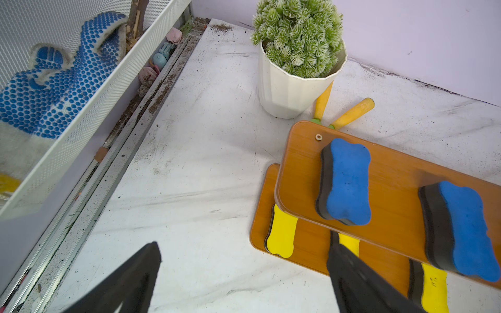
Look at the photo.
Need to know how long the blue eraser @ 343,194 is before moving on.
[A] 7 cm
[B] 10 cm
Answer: [A] 7 cm
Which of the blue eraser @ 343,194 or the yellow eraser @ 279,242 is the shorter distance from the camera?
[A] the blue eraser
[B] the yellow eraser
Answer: [A] the blue eraser
